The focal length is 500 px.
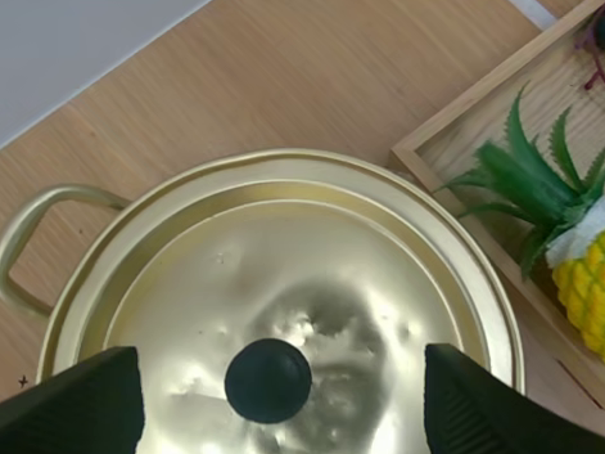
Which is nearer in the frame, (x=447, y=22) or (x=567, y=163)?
(x=567, y=163)

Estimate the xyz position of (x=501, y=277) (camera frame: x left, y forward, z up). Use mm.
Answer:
(-94, 231, -24)

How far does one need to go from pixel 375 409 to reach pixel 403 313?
35 millimetres

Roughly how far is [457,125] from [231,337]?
0.536 ft

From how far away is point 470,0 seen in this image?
0.952ft

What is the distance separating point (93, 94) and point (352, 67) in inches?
5.85

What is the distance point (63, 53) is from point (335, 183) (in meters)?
0.206

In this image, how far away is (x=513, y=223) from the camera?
246mm

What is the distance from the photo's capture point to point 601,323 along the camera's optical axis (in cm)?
18.9

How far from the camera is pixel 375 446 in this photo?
0.164 m

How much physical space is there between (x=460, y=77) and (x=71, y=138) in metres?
0.221

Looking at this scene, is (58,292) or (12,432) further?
(58,292)

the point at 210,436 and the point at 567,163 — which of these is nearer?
the point at 210,436

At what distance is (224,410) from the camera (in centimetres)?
16.9

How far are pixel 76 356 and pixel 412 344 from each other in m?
0.118

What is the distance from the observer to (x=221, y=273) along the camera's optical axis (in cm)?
18.7

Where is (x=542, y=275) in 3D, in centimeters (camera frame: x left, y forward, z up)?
(-11.4, 22.9, -2.3)

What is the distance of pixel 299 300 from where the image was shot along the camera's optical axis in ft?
0.589

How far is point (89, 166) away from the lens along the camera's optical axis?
0.282 metres

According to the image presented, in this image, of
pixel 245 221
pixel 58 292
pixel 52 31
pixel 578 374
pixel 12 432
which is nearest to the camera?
pixel 12 432

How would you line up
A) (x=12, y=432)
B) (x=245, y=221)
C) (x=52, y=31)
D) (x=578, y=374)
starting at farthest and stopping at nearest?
(x=52, y=31) → (x=578, y=374) → (x=245, y=221) → (x=12, y=432)

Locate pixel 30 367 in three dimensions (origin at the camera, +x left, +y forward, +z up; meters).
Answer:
(0.137, 0.257, -0.071)

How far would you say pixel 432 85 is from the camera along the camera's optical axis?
0.913 feet
